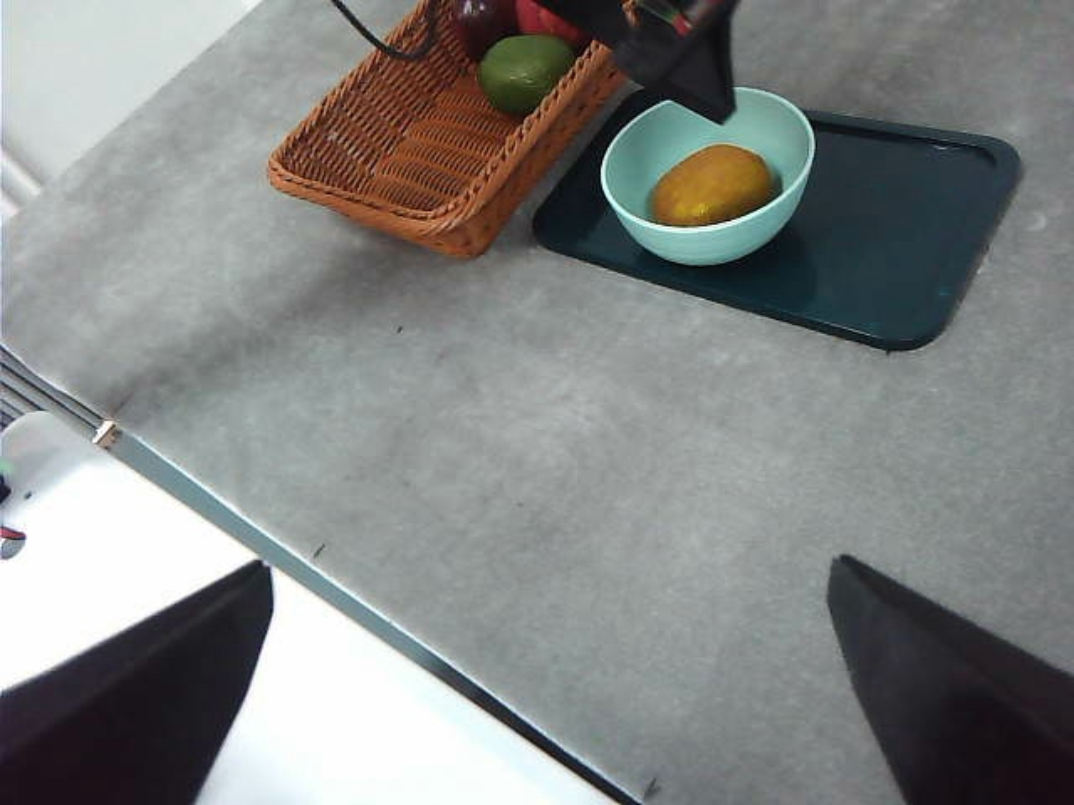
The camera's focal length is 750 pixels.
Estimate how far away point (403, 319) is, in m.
0.514
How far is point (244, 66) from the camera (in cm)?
77.4
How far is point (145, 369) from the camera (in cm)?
55.6
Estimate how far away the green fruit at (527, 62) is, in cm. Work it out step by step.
Actual span ≈ 6.3 cm
Edges: (490, 100), (554, 36)
Span in pixels = sqrt((554 - 490)^2 + (100 - 36)^2) = 91 px
Distance = focal length * actual span / span in pixels = 750 * 6.3 / 91 = 51.9 cm
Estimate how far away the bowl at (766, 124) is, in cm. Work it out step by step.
Actual span ≈ 11.4 cm
Edges: (607, 197), (812, 160)
Span in pixels = sqrt((812 - 607)^2 + (197 - 160)^2) = 208 px
Distance = focal length * actual span / span in pixels = 750 * 11.4 / 208 = 41.1 cm
